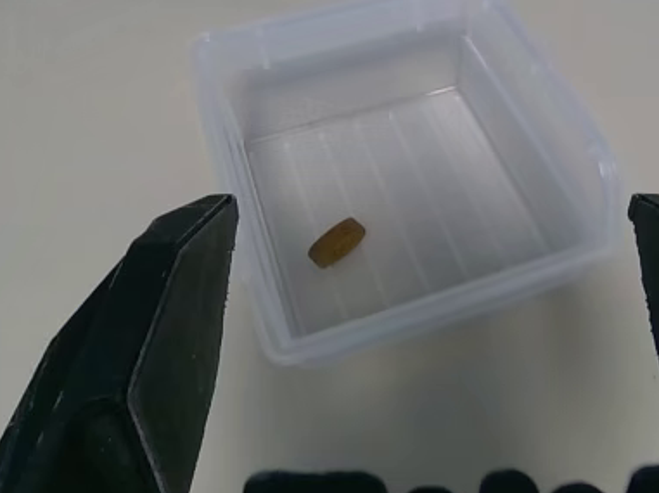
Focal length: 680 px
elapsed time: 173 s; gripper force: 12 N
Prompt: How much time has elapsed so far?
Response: 173 s

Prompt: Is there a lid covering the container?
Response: No, the container is open at the top.

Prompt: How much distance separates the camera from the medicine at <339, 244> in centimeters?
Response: 21.6 cm

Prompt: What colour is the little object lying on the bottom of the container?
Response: It is brown.

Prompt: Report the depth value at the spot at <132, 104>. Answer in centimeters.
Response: 26.1 cm

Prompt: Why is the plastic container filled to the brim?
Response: It isn't; it's nearly empty.

